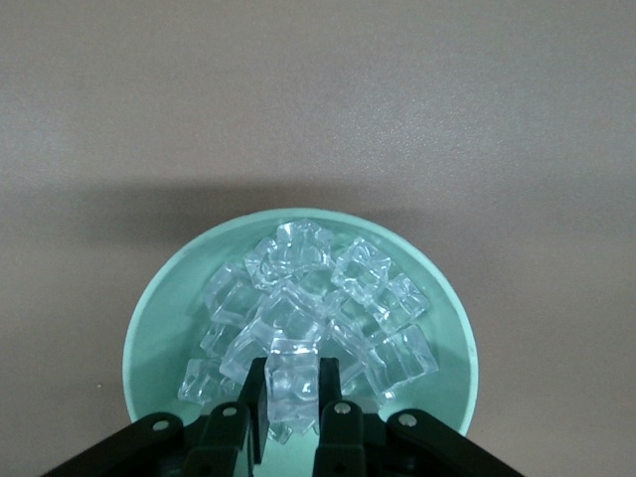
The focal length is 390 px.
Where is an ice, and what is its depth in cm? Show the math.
Pixel: (361, 272)
Edges: (341, 254), (380, 285)
Apparent size = √((380 - 341)² + (285 - 254)²) = 50 px
Real size ≈ 2.1 cm
Distance = focal length · real size / apparent size = 390 · 2.1 / 50 = 16.4 cm
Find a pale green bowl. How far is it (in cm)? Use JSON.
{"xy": [164, 335], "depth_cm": 16.2}
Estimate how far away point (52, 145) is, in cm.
18.5
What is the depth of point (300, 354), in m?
0.156
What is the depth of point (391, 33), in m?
0.173
